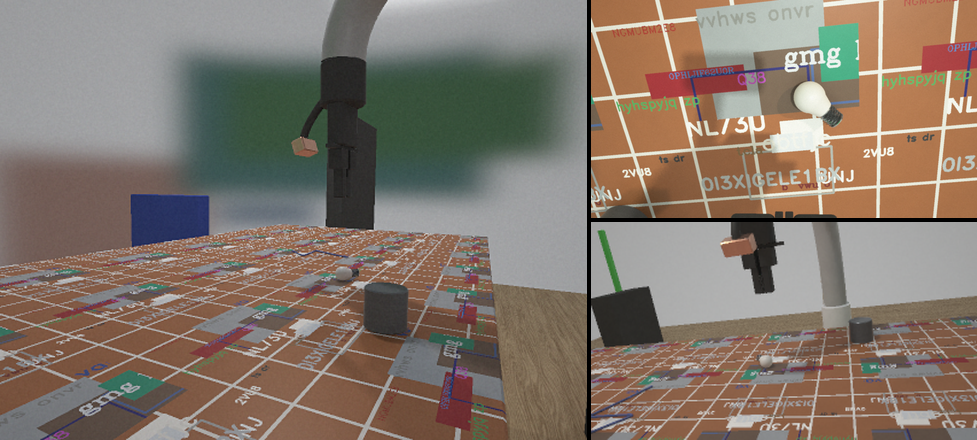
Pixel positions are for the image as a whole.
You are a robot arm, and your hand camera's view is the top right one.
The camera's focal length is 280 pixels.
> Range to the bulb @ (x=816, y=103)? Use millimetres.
199
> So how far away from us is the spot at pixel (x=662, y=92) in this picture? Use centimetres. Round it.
22
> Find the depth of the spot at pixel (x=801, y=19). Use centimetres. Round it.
20
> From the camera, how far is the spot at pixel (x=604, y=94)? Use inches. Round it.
9
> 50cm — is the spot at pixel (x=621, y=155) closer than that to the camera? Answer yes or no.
yes
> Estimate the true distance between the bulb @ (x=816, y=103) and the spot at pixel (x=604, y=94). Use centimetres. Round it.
17
